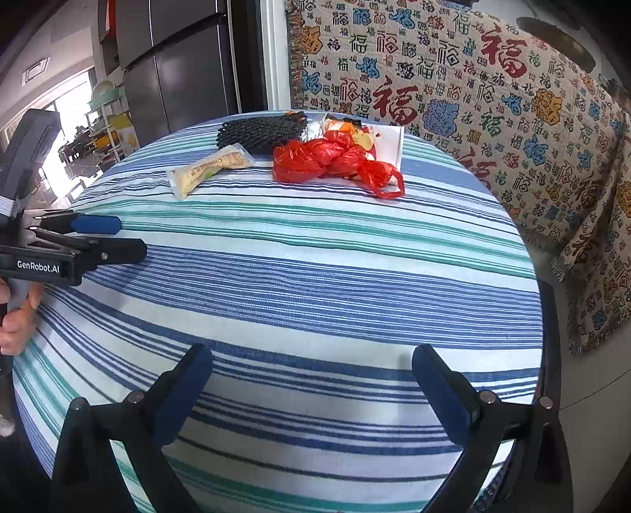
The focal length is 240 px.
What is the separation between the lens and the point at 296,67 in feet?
1.569

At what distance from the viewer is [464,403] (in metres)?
0.061

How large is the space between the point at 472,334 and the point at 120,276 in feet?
0.845

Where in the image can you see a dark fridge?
(185, 67)

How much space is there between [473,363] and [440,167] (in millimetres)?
257

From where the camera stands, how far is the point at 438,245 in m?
0.172

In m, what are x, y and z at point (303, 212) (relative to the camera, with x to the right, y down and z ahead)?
(-0.006, -0.048, 0.193)

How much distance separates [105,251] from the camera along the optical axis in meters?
0.114

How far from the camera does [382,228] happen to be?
18.1cm

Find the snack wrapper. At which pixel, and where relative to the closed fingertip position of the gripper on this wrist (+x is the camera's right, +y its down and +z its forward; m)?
(209, 170), offset (-0.107, -0.142, 0.093)

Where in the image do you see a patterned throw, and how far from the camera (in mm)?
(454, 91), 365 mm

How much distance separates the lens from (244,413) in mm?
99

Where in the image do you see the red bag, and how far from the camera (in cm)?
(331, 162), 19.8 cm

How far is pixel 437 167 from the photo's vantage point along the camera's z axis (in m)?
0.265

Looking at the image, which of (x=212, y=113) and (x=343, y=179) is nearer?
(x=343, y=179)

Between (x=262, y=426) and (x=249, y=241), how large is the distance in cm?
12.3

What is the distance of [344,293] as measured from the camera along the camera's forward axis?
14.3 cm

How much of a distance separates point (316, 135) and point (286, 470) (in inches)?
12.05

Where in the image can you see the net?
[260,132]

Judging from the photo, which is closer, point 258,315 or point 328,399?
point 328,399

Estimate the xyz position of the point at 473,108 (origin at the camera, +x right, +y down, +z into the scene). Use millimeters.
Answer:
(376, -378, 369)

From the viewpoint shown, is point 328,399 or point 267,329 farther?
point 267,329
